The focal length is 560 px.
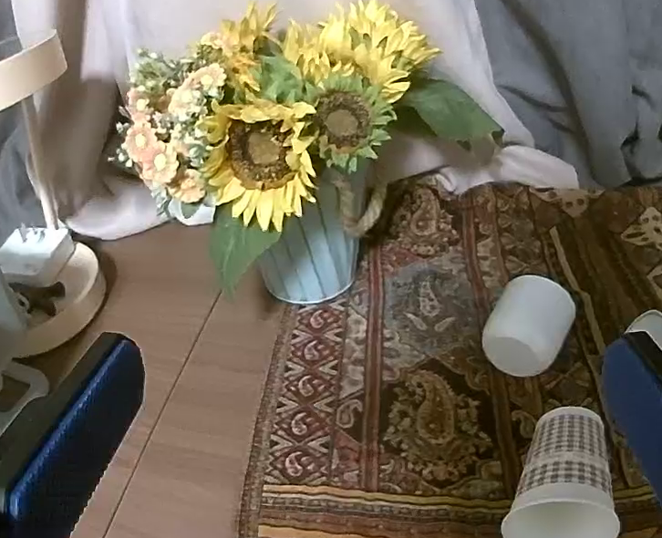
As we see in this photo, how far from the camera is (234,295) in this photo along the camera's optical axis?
581mm

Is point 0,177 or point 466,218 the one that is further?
point 0,177

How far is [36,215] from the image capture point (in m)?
0.661

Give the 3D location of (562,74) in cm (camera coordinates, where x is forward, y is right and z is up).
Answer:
(53.1, 24.5, 20.1)

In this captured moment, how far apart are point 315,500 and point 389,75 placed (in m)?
0.332

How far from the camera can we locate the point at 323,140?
38.1 cm

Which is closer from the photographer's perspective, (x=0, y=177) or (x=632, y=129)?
(x=632, y=129)

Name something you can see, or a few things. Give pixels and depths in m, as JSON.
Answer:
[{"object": "lamp", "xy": [48, 61], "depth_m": 0.420}]

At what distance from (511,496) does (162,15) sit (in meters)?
0.525

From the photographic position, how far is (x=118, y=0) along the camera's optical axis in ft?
1.668

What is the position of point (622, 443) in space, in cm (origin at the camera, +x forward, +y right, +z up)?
(37.9, 22.0, -14.4)

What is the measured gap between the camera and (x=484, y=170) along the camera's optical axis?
646 millimetres

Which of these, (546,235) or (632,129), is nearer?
(632,129)

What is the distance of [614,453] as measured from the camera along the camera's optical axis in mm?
374

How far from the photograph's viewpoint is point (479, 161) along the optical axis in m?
0.636

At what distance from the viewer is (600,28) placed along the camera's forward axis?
0.450 meters

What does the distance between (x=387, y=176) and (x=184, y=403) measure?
0.327 metres

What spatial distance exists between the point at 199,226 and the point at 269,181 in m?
0.333
